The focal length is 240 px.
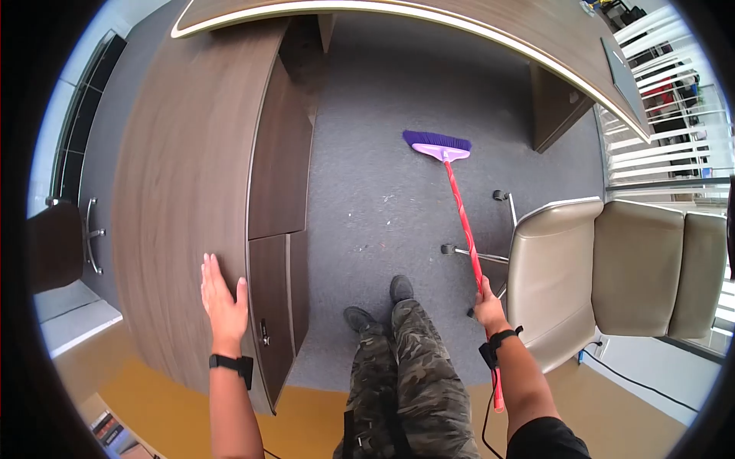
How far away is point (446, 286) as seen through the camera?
1.13 m

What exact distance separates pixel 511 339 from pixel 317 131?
108.5cm

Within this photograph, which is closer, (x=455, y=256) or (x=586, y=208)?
(x=586, y=208)

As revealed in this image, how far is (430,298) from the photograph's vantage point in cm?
111.2

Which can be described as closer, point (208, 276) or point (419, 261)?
point (208, 276)

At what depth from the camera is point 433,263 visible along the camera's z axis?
1.11 metres

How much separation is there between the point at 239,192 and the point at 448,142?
3.099 ft

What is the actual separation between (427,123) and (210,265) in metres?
1.08

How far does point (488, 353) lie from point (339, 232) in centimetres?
78.2

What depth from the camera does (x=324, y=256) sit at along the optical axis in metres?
1.01

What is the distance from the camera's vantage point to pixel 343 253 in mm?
1040

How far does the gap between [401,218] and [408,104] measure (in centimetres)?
59.7

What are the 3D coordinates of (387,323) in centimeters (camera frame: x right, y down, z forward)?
(0.2, 45.7, 106.3)

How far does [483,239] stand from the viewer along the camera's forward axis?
44.33 inches

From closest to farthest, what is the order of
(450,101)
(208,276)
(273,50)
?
(208,276)
(273,50)
(450,101)

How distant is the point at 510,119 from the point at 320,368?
175.9 cm

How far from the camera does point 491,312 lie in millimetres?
488

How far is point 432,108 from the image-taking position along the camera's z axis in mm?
1111

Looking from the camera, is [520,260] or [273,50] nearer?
[273,50]

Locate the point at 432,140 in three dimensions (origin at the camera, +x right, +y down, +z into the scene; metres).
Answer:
(0.216, -0.415, 1.051)

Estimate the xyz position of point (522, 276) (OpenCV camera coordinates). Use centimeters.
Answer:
(42.6, 15.4, 64.5)

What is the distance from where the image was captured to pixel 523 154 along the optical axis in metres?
1.15

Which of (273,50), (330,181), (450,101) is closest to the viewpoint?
(273,50)
